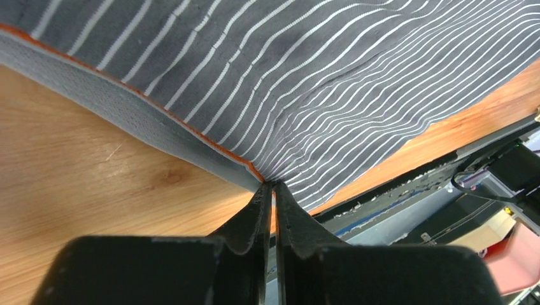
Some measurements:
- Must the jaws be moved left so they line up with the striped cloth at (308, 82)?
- Nope
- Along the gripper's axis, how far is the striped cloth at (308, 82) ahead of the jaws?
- About 1.2 cm
